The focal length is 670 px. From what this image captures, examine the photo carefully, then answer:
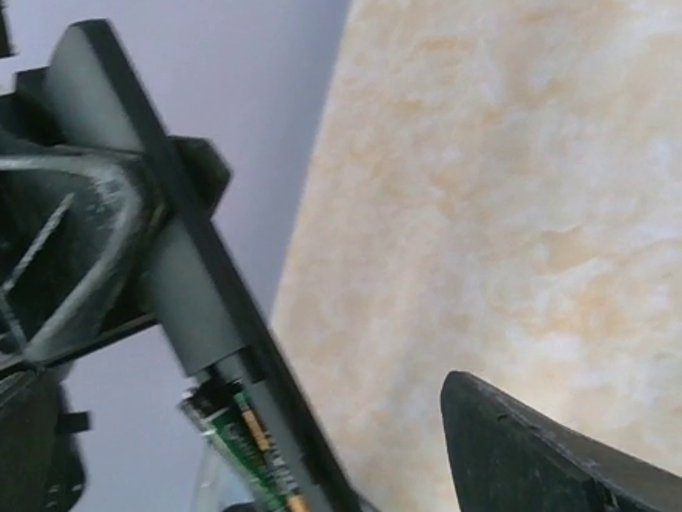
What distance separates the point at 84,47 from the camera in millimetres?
166

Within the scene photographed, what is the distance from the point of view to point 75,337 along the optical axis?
0.192 meters

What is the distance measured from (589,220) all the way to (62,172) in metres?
0.346

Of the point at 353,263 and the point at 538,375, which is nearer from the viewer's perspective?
the point at 538,375

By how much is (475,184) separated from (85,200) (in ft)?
1.268

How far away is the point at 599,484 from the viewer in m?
0.087

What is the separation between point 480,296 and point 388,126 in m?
0.192

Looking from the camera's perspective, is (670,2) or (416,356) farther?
(416,356)

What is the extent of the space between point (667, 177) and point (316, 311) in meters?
0.344

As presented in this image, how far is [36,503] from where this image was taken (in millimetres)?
126

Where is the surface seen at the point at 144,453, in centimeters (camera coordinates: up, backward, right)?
(-23.1, -75.0, -22.9)

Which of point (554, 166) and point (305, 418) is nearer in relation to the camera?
point (305, 418)

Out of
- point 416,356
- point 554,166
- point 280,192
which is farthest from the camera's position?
point 280,192

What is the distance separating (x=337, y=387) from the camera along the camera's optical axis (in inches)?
23.98

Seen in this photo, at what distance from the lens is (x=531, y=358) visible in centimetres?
45.3

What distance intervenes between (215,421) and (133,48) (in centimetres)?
55.2

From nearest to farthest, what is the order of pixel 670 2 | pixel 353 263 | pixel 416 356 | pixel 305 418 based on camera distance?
1. pixel 305 418
2. pixel 670 2
3. pixel 416 356
4. pixel 353 263

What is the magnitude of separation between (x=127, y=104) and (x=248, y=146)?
569mm

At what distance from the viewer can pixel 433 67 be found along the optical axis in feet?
1.877

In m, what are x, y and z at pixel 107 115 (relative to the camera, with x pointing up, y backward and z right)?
(0.036, -0.167, -0.060)

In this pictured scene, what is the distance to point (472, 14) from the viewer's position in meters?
0.544

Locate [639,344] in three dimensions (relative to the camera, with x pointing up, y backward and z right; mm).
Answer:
(-50, -396, 167)

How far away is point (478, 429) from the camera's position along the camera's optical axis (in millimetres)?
127
